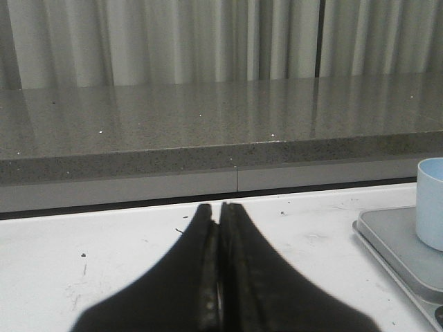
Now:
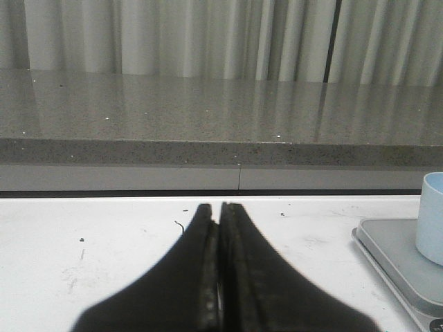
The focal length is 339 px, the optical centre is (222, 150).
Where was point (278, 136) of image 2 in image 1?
[272, 135]
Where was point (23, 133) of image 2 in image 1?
[18, 153]
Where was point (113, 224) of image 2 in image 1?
[113, 237]
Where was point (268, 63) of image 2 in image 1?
[258, 63]
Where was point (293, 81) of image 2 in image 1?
[284, 79]
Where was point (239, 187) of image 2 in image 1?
[237, 189]
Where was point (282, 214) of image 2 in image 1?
[282, 212]
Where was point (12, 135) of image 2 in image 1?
[6, 157]
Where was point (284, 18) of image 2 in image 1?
[270, 17]
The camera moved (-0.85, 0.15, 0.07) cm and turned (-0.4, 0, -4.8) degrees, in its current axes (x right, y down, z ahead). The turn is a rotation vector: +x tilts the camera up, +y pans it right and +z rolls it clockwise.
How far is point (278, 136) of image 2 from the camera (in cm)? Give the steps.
In image 1: (272, 135)
Lens distortion: small
Corrected for the turn = (272, 135) rotated by (0.4, 0, 4.8) degrees = (273, 137)
Shift in x = 273 - 278 = -5 px, too small to triangulate
Estimated depth ≈ 56.3 cm
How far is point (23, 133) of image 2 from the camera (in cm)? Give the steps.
In image 1: (18, 153)
Lens distortion: small
Corrected for the turn = (18, 153) rotated by (0.4, 0, 4.8) degrees = (19, 134)
Shift in x = 19 - 23 = -4 px, too small to triangulate
Estimated depth ≈ 51.3 cm
